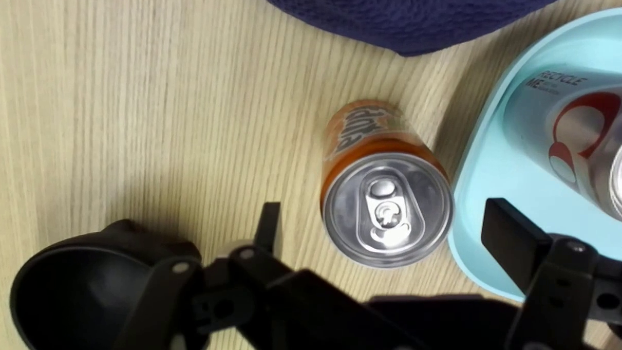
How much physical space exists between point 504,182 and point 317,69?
150 millimetres

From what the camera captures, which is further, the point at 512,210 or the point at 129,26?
the point at 129,26

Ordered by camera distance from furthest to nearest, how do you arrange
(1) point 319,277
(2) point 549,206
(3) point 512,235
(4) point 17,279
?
(2) point 549,206, (4) point 17,279, (3) point 512,235, (1) point 319,277

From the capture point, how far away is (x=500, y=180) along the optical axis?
0.260 m

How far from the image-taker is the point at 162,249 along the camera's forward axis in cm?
25.0

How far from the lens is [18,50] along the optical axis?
255mm

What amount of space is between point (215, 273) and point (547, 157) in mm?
168

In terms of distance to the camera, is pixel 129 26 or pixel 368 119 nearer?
pixel 368 119

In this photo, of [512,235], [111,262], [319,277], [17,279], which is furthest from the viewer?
[111,262]

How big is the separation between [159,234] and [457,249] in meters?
0.226

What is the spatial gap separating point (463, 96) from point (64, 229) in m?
0.317

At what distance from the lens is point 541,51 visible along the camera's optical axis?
23.0 cm

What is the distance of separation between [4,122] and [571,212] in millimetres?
410

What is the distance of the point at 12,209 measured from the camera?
29.9 cm

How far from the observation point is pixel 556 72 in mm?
212

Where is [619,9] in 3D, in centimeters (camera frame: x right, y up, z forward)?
(16.9, 9.1, 20.7)

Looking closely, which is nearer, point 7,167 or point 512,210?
point 512,210

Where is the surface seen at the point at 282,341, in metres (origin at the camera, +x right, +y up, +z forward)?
(-0.008, -0.045, 0.101)

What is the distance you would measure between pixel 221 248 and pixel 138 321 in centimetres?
21.2

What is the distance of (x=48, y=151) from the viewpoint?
27.9cm

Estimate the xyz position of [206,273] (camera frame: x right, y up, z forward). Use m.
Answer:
(-0.032, -0.030, 0.115)

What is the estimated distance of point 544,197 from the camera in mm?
262

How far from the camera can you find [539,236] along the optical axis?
127mm
